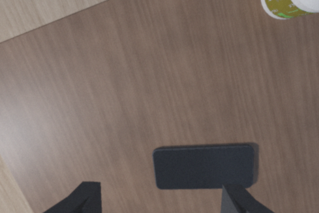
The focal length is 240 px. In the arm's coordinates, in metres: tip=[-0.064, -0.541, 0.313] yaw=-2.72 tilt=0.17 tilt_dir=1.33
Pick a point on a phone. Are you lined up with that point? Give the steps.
Phone: at (203, 166)
Going straight down, the gripper lands at: (179, 98)
Offset right in the picture ≈ 0.042 m
Offset up in the picture ≈ -0.109 m
Picture right, in the arm's axes = (cos(yaw), sin(yaw)) = (cos(-2.72), sin(-2.72)) = (-0.912, -0.409)
Picture up, in the arm's axes = (-sin(yaw), cos(yaw)) = (0.409, -0.912)
Move = offset right × picture right + offset up × picture up = 0.042 × (-0.912, -0.409) + (-0.109) × (0.409, -0.912) = (-0.083, 0.082) m
New position = tip + move = (-0.064, -0.541) + (-0.083, 0.082) = (-0.147, -0.459) m
Distance to move = √((-0.083)² + 0.082²) = 0.117 m
Lined up (within 0.02 m)? 0.117 ≥ 0.02, so no
